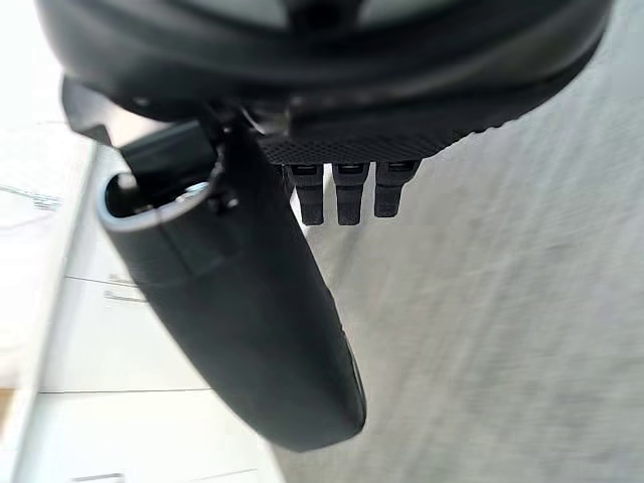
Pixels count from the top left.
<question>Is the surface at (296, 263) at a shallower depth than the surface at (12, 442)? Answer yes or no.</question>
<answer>yes</answer>
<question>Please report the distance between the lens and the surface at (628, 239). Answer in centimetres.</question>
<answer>Its depth is about 48.4 centimeters.</answer>
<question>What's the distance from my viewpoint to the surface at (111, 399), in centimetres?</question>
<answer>Roughly 99.4 centimeters from the viewpoint.</answer>
